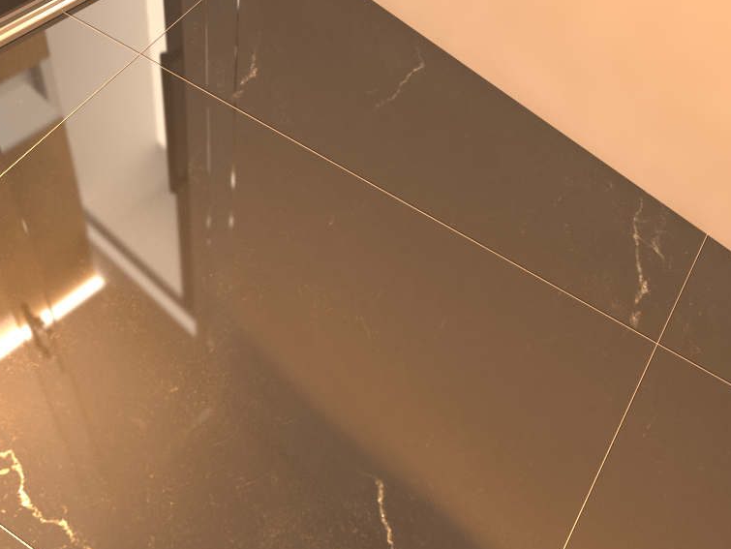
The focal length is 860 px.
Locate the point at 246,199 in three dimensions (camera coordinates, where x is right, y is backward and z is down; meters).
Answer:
(-0.26, -1.83, -0.16)

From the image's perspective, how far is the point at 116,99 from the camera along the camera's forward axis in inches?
75.9

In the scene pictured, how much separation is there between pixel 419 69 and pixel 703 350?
3.03 feet

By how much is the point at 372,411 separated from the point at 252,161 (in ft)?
2.09

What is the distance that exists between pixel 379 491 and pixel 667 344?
0.69 m

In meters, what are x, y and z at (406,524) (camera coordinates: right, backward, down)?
(0.07, -1.51, 0.44)

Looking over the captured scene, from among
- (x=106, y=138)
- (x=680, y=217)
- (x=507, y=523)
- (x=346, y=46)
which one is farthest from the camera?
(x=346, y=46)

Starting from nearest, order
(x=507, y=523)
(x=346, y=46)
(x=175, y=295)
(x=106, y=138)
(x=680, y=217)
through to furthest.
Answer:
(x=507, y=523), (x=175, y=295), (x=106, y=138), (x=680, y=217), (x=346, y=46)

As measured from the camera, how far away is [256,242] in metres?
1.78

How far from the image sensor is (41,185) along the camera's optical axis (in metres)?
1.77

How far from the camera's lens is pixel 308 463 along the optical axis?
1544 mm

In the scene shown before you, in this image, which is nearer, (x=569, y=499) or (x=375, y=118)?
(x=569, y=499)

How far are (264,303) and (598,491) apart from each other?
28.4 inches

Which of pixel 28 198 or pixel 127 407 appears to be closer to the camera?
pixel 127 407

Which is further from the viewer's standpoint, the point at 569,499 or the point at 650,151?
the point at 650,151

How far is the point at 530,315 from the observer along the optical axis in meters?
1.78

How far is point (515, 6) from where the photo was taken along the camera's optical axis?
1.94m

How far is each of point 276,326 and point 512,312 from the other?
0.49 metres

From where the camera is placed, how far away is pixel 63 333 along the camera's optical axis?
160cm

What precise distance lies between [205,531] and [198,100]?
0.99 metres

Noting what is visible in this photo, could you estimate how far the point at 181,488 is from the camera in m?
1.48

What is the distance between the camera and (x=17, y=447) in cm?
148

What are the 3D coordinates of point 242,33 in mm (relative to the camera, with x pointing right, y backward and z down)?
(-303, -2098, -593)
